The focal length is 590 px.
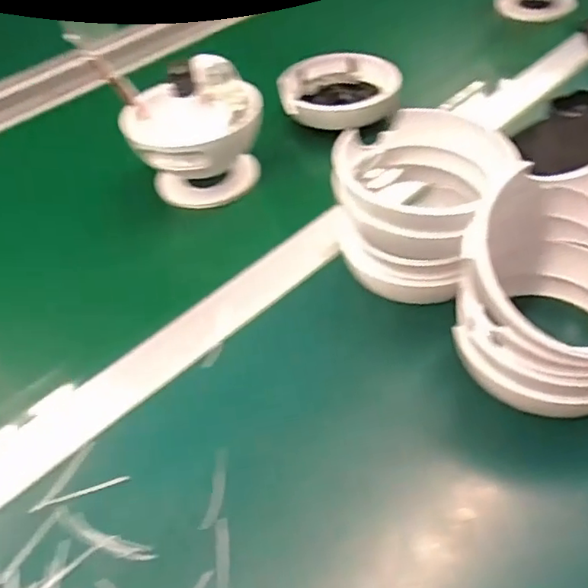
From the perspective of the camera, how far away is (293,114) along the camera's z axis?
620 millimetres

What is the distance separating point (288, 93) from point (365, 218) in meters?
0.302

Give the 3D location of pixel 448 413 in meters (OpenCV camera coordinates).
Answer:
(0.108, 0.083, 0.413)

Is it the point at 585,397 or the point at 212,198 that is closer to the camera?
the point at 585,397

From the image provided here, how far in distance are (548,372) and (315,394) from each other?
0.551ft

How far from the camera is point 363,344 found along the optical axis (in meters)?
0.444

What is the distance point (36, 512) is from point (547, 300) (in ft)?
1.191

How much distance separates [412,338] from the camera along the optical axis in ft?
1.429

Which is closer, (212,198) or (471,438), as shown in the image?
(471,438)

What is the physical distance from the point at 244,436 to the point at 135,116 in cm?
30.6

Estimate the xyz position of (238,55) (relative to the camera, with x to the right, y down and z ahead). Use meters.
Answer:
(-0.096, -0.414, 1.028)

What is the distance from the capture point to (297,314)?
0.452 metres

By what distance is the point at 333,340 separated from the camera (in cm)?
44.8

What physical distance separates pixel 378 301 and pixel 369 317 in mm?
14

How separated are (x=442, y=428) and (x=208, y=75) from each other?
357 millimetres

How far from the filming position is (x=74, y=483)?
0.365m

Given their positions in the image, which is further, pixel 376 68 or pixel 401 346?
pixel 376 68

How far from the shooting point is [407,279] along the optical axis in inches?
16.74

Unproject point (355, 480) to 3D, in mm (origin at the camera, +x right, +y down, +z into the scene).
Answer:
(43, 131, 418)

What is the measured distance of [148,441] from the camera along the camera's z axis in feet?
1.316

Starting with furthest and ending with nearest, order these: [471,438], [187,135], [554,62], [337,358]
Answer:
1. [554,62]
2. [187,135]
3. [337,358]
4. [471,438]

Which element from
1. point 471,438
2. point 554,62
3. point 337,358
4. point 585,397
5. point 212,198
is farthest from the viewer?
point 554,62

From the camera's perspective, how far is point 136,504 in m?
0.385
